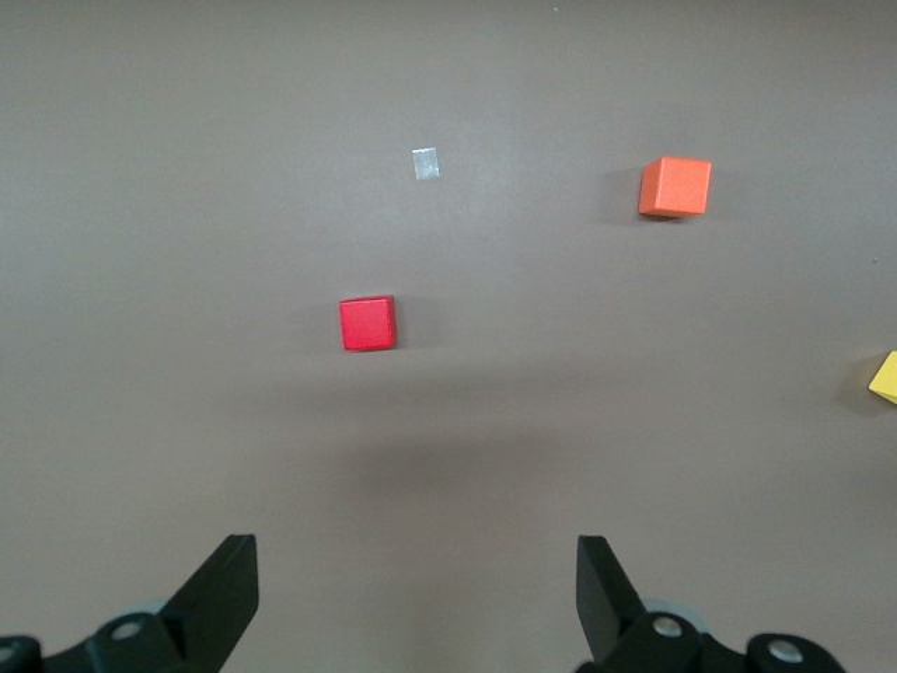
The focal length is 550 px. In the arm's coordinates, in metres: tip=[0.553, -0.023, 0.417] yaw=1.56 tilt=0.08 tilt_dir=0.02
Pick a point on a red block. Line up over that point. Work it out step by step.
Red block: at (366, 316)
Where the gripper would land: (442, 334)
Error right in the image ≈ -0.072 m
Error up in the image ≈ 0.026 m
Image right, in the arm's axes = (cos(yaw), sin(yaw)) = (cos(1.56), sin(1.56)) = (0.011, 1.000)
Image up, in the arm's axes = (-sin(yaw), cos(yaw)) = (-1.000, 0.011)
Move = error right · image right + error up · image up = -0.072 · (0.011, 1.000) + 0.026 · (-1.000, 0.011) = (-0.027, -0.072) m
New position = tip + move = (0.553, -0.023) + (-0.027, -0.072) = (0.526, -0.095) m
Length of the move = √((-0.027)² + (-0.072)²) = 0.077 m
Lined up already (within 0.02 m)? 0.077 ≥ 0.02, so no
